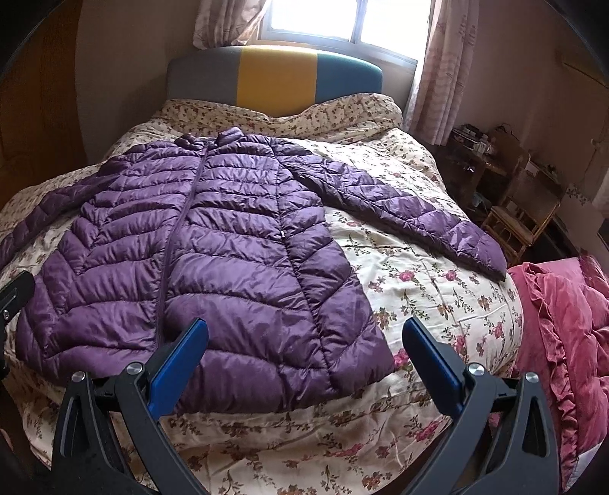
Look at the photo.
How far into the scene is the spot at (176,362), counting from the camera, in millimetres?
76
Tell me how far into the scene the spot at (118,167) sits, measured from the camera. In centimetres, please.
34.6
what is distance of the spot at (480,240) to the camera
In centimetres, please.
35.7
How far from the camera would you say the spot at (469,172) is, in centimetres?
126.4
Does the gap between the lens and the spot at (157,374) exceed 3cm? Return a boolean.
true
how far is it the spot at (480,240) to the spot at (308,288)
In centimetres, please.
36.3
